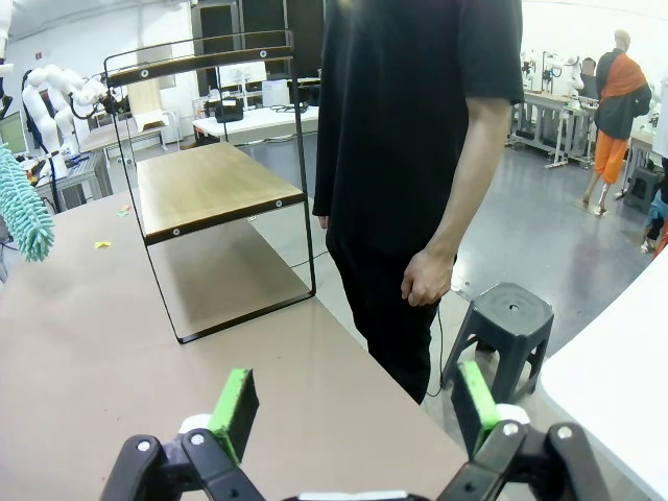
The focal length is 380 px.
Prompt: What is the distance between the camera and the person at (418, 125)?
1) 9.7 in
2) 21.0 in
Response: 2

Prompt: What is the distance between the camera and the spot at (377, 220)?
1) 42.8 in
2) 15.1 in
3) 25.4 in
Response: 3

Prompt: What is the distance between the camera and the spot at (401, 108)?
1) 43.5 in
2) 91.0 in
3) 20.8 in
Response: 3

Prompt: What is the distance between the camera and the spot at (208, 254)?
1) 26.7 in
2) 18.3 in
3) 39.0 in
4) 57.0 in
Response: 1

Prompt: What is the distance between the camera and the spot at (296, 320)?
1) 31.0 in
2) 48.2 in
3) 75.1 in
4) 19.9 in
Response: 4

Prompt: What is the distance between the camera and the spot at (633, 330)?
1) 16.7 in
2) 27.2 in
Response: 1

